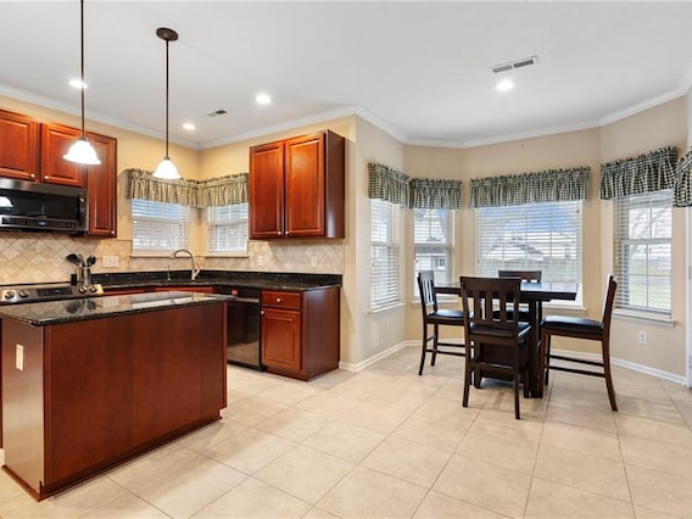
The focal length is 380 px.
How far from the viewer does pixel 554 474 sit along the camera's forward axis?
7.05ft

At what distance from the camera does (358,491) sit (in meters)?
1.97

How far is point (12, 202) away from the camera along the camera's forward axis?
10.9 feet

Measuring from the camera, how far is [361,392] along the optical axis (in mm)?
3392

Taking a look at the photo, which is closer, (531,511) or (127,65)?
(531,511)

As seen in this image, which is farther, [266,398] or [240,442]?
[266,398]

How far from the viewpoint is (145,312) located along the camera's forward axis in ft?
7.33

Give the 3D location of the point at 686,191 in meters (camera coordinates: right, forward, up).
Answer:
(2.75, 3.19, 0.55)

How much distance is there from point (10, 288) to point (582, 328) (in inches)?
191

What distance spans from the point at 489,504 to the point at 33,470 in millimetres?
2266

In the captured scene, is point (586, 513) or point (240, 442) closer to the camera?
point (586, 513)

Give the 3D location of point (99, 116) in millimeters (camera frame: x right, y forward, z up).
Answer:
(-2717, 4143, 1573)

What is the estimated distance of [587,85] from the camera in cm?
358

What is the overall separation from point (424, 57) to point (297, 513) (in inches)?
125

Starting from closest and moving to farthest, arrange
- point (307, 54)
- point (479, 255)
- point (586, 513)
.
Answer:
point (586, 513) → point (307, 54) → point (479, 255)

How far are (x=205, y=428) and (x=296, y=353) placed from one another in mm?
1163

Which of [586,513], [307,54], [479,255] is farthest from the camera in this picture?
[479,255]

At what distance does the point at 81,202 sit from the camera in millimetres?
3781

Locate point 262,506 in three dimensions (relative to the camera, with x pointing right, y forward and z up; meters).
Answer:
(-0.40, 1.84, -1.19)

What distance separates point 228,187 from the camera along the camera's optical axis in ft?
16.2

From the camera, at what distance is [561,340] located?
467 cm

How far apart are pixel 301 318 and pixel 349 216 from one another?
1.21m

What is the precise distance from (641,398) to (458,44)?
3.23m
